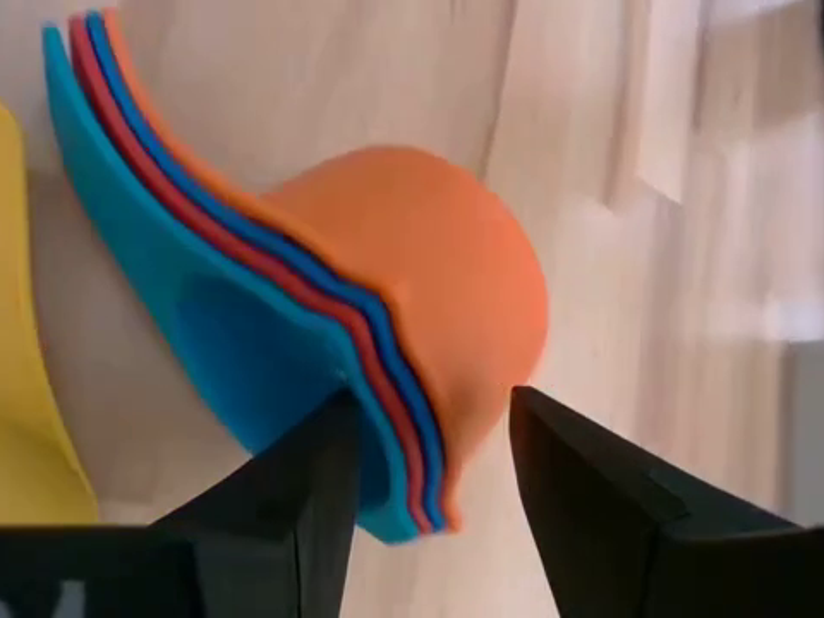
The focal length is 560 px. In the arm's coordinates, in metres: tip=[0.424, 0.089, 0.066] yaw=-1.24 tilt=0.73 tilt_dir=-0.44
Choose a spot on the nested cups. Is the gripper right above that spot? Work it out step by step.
Nested cups: pixel (357, 344)
Where the gripper would land: (440, 406)
Gap right in the picture ≈ -0.019 m
Gap up in the picture ≈ 0.012 m
Picture right, in the arm's axes = (cos(yaw), sin(yaw)) = (cos(-1.24), sin(-1.24)) = (0.325, -0.946)
Picture up, in the arm's axes = (-sin(yaw), cos(yaw)) = (0.946, 0.325)
Move = gap right × picture right + gap up × picture up = -0.019 × (0.325, -0.946) + 0.012 × (0.946, 0.325) = (0.005, 0.022) m
New position = tip + move = (0.424, 0.089) + (0.005, 0.022) = (0.429, 0.111) m
Length of the move = √(0.005² + 0.022²) = 0.023 m
Lined up (within 0.02 m)? 0.023 ≥ 0.02, so no
